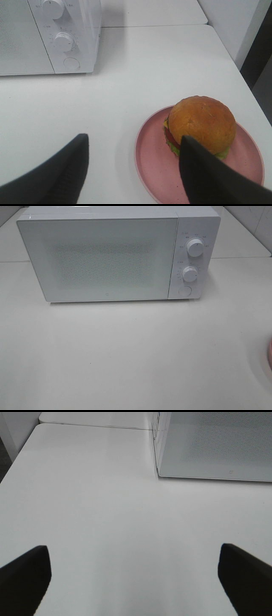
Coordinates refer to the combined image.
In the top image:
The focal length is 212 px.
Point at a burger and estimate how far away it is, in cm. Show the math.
Position in the image: (202, 121)
Opposite edges: (163, 124), (236, 129)
Span in the image = √((236 − 163)² + (129 − 124)²) = 73 px
True span ≈ 11.5 cm
Distance = focal length × true span ÷ span in the image = 212 × 11.5 ÷ 73 = 33.4 cm
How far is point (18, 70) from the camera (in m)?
0.506
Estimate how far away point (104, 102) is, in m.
0.469
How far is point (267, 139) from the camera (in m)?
0.397
